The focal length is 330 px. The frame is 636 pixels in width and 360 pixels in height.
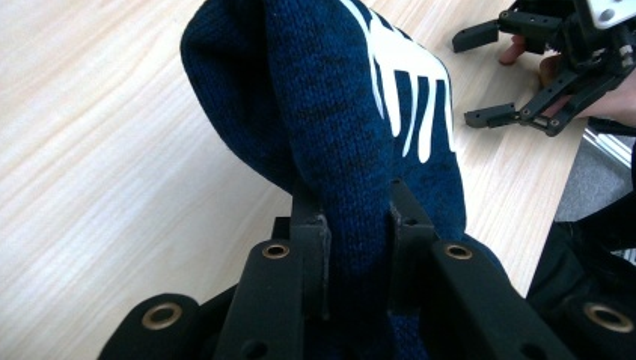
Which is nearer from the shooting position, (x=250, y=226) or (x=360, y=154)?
(x=360, y=154)

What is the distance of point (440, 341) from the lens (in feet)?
0.221

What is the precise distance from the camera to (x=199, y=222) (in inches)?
9.12

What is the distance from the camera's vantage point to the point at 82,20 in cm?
25.0

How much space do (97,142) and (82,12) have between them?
0.109 meters

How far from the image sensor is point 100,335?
0.662 feet

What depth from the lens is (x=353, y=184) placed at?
0.082m

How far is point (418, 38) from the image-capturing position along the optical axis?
32.4 cm

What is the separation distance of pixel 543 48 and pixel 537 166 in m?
0.108

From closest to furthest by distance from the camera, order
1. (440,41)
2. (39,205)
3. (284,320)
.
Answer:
(284,320) → (39,205) → (440,41)

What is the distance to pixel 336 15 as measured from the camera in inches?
3.38

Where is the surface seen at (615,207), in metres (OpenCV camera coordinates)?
(0.430, 0.039, 0.469)

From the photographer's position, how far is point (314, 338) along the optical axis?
89mm

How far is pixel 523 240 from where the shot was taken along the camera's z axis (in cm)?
29.0

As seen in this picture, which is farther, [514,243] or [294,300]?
[514,243]

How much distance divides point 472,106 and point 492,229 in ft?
0.394

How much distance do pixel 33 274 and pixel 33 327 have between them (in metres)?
0.031

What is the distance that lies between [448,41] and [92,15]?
0.319 meters

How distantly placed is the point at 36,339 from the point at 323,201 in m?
0.220

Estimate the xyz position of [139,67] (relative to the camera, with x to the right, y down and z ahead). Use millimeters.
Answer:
(-138, -87, 251)

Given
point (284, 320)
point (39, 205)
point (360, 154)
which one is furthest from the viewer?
point (39, 205)

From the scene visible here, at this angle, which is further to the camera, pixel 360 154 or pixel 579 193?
pixel 579 193

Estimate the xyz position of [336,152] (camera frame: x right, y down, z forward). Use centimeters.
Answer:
(0.5, -0.7, 8.1)
